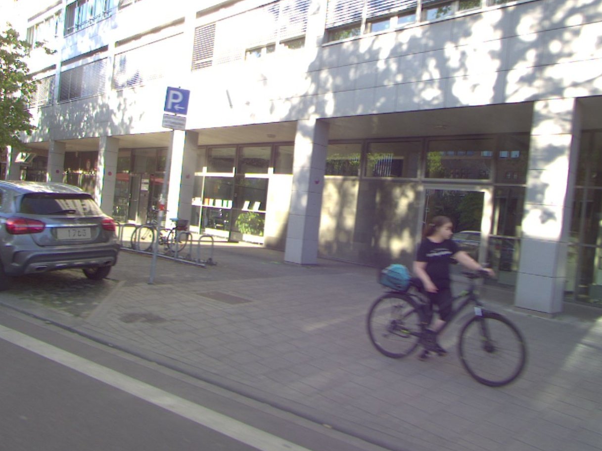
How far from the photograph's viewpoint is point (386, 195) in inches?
545

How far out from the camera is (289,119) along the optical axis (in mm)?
13026

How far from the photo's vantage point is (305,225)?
493 inches

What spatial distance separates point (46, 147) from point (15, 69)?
266 inches

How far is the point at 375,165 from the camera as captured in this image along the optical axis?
22565mm

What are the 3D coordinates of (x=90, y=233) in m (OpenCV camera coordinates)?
(-3.10, 0.12, 7.22)

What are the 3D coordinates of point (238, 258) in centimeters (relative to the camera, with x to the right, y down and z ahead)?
(-174, 89, 1354)

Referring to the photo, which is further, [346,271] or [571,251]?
[346,271]

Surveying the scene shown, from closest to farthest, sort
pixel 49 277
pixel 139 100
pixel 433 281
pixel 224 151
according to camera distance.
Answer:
pixel 433 281
pixel 49 277
pixel 139 100
pixel 224 151

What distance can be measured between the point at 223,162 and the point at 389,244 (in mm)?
16496

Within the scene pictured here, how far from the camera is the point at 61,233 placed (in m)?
7.00

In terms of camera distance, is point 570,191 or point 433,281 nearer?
point 433,281

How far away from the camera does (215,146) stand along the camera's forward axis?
64.1 feet

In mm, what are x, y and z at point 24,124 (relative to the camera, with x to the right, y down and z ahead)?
(-12527, -4426, 22233)

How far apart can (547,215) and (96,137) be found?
18.8 m

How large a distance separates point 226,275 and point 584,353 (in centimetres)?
648

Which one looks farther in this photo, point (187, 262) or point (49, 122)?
point (49, 122)

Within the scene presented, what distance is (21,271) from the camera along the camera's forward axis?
21.8 feet

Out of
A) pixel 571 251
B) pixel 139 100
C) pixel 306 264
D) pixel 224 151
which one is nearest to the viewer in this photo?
pixel 571 251

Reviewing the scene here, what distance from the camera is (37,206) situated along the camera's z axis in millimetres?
6972

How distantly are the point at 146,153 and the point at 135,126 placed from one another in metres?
6.61

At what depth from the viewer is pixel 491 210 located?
11.7m

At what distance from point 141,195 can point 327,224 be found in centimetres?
1205
